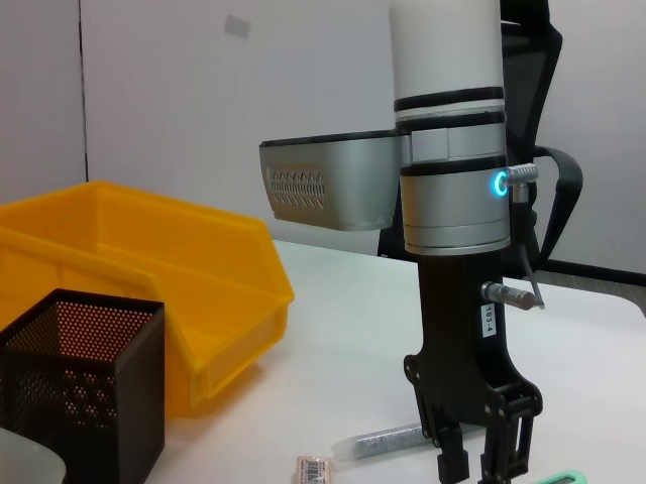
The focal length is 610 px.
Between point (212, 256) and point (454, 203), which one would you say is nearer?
point (454, 203)

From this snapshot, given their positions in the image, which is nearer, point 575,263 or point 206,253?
point 206,253

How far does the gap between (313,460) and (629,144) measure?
2.46 meters

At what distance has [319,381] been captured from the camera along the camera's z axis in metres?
0.51

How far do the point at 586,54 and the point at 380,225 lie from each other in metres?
2.38

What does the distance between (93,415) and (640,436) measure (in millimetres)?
399

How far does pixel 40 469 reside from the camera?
0.32 meters

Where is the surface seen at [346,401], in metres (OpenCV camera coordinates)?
(0.025, 0.124, 0.485)

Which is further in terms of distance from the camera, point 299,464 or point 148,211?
point 148,211

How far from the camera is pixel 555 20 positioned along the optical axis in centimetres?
231.1

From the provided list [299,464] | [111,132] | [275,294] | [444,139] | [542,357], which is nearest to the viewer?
[444,139]

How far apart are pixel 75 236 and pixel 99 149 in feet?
0.95

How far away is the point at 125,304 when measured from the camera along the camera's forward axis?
1.253 feet

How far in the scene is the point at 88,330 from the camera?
391 mm

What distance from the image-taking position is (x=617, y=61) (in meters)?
2.34

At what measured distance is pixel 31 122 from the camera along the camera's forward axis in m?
0.66

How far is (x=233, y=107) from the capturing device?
2.527ft

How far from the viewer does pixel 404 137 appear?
29.8 cm

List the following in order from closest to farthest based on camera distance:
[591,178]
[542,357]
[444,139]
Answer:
[444,139] → [542,357] → [591,178]

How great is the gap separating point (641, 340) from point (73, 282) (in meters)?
0.54

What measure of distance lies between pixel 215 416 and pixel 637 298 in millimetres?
2696

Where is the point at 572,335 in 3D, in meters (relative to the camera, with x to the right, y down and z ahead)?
(0.259, 0.092, 0.624)

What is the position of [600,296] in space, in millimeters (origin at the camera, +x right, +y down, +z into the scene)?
(329, 61, 716)
